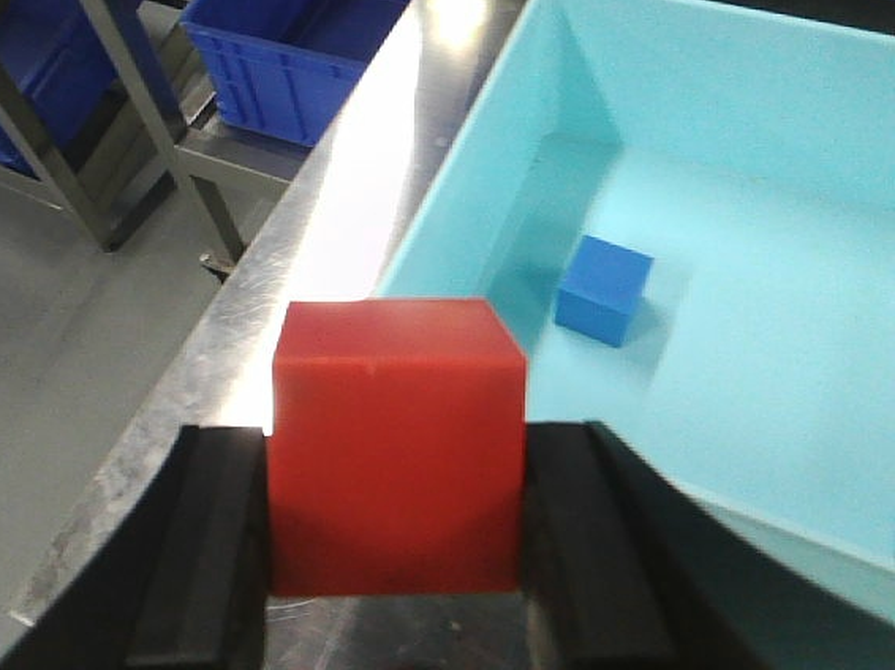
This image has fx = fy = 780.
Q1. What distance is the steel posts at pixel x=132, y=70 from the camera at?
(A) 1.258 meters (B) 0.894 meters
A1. B

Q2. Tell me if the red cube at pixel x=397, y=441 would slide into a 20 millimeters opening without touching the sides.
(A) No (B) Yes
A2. A

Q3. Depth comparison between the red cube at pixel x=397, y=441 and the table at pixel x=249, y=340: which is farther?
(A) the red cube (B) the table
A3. B

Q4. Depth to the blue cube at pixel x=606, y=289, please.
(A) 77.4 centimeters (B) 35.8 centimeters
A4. B

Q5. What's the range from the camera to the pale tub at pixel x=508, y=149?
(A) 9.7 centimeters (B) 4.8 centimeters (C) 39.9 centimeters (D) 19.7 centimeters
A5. C

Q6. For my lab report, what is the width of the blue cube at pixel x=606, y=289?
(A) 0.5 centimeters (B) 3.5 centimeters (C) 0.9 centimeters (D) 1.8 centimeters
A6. B

